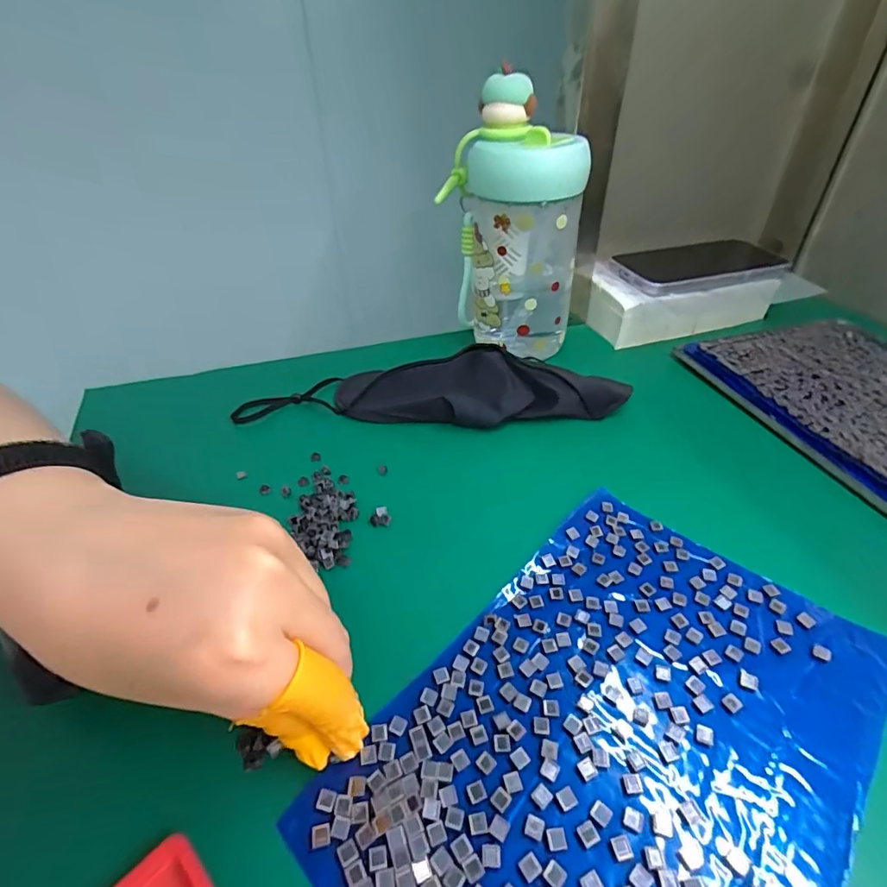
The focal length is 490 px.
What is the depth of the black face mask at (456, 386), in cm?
36.4
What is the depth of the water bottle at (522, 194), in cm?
38.7
